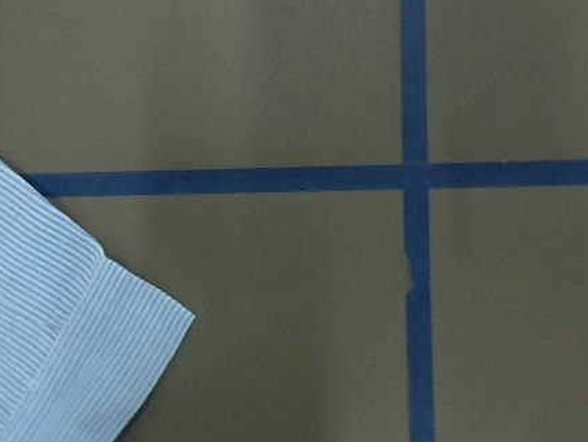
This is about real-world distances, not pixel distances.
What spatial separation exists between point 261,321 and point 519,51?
0.485 ft

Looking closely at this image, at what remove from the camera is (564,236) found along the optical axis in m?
0.246

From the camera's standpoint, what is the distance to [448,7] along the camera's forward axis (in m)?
0.250

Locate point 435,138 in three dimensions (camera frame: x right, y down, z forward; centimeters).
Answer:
(5.6, -3.3, 25.0)

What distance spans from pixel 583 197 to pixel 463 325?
0.068 meters

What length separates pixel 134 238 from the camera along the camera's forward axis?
0.849 ft

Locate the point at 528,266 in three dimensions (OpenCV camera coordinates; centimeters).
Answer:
(9.1, 1.8, 24.6)

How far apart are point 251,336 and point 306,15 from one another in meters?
0.131

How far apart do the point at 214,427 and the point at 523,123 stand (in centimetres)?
17.2

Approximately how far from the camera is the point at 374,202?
25.1 cm

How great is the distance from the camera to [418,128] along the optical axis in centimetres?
25.0

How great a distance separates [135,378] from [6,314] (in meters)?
0.060

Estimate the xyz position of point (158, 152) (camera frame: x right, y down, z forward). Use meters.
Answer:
(-0.055, -0.028, 0.258)

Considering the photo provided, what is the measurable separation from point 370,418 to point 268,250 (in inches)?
3.05

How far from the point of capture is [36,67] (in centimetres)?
26.2

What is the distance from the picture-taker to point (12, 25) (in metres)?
0.263

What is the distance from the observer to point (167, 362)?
0.255 m

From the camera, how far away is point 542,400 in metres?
0.245
